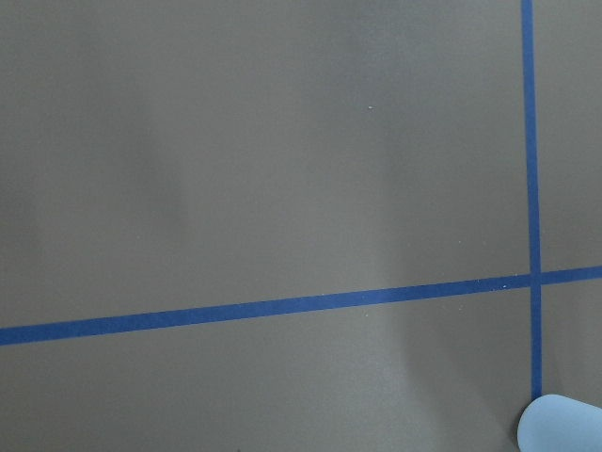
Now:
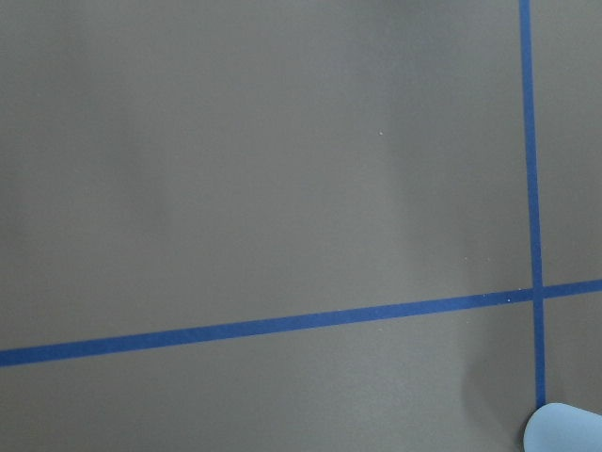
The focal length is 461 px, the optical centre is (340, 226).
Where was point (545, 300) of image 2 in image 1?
[542, 287]
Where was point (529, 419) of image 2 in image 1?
[523, 411]
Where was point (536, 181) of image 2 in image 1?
[536, 160]
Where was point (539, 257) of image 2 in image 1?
[537, 241]
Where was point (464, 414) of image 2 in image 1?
[454, 405]
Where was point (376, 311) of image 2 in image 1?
[362, 296]
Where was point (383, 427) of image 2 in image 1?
[368, 417]
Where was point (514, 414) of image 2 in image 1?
[507, 406]
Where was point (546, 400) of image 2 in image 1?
[542, 391]
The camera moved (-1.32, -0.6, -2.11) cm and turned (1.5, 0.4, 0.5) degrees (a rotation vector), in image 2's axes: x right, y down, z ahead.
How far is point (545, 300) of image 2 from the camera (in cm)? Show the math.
Match in image 1: (542, 287)
Lens distortion: small
Without the rotation = (542, 287) rotated by (-1.5, -0.4, -0.5) degrees = (540, 297)
Parallax in x = 540 − 545 = -5 px, too small to triangulate
Estimated depth ≈ 38.7 cm
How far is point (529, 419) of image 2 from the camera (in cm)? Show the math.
Match in image 1: (523, 411)
Lens distortion: small
Without the rotation = (523, 411) rotated by (-1.5, -0.4, -0.5) degrees = (523, 423)
Parallax in x = 523 − 529 = -6 px, too small to triangulate
Estimated depth ≈ 38.5 cm
